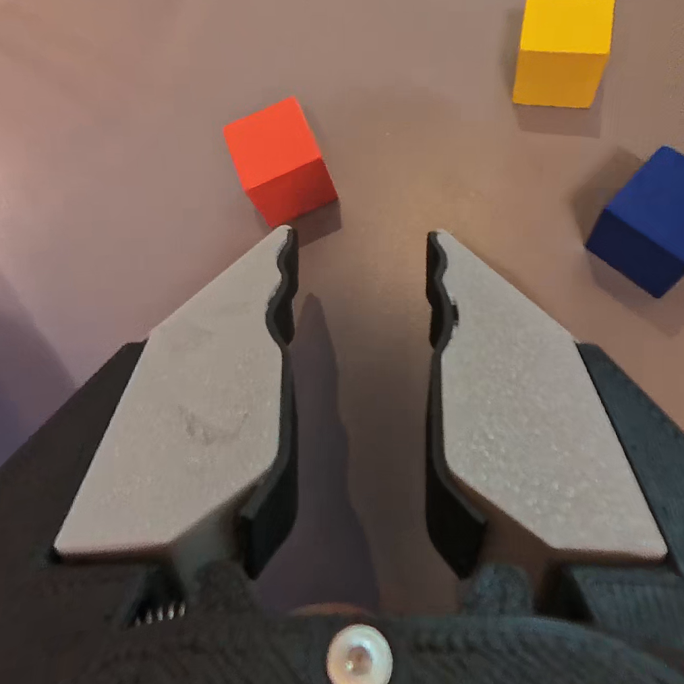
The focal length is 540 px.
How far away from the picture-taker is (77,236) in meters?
0.20

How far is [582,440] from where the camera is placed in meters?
0.08

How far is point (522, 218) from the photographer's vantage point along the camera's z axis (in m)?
0.16

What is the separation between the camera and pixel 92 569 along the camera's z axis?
2.59 inches

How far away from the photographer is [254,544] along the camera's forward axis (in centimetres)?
7.6

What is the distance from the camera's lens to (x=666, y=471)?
7.3cm

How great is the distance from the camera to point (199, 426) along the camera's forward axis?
8.1 centimetres

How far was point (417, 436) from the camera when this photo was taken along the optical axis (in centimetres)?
15.5

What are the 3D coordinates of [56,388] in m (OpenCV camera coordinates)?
(-0.092, 0.014, 0.183)

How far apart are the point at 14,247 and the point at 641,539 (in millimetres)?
213

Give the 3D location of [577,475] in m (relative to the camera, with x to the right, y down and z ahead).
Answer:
(0.031, 0.017, 0.072)

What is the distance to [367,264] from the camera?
6.70 inches

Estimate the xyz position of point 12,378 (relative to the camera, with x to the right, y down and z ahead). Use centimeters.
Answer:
(-10.8, 1.1, 18.7)

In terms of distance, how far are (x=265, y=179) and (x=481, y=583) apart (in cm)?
12.5
